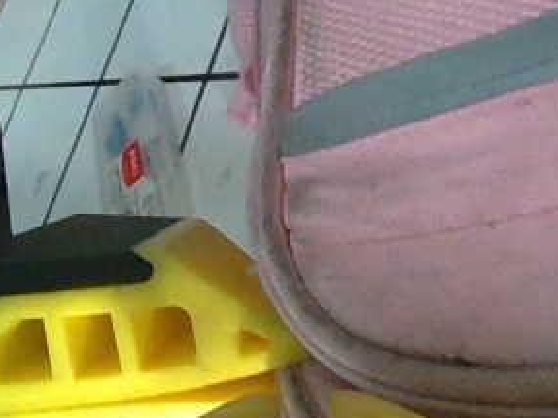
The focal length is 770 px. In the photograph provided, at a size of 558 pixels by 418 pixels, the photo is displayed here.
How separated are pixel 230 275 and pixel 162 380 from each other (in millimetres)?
21

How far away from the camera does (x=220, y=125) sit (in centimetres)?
34.4

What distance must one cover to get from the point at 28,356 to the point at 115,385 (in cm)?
1.6

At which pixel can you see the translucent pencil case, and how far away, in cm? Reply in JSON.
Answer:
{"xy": [137, 142], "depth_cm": 38.1}

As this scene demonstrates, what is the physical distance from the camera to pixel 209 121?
35.1 centimetres

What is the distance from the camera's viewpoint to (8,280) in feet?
0.409

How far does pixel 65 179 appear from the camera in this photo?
0.425 meters

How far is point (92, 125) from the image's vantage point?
1.387 feet

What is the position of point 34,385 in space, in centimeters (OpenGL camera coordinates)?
(-3.9, -2.8, -12.5)

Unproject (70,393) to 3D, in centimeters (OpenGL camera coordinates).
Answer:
(-3.3, -2.9, -12.5)

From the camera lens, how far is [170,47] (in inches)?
15.61

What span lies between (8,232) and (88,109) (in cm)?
26.3

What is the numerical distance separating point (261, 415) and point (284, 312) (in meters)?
0.045

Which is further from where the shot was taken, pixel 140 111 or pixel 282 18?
pixel 140 111

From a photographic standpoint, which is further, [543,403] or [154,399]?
[154,399]

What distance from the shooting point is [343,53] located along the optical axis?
0.470 ft

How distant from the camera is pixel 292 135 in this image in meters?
0.143
